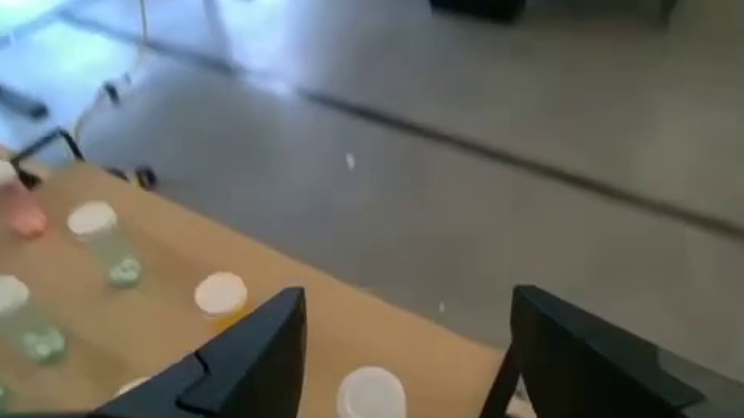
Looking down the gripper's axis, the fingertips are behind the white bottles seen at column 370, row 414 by ninety-three millimetres.
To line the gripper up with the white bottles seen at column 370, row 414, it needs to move ten millimetres left.
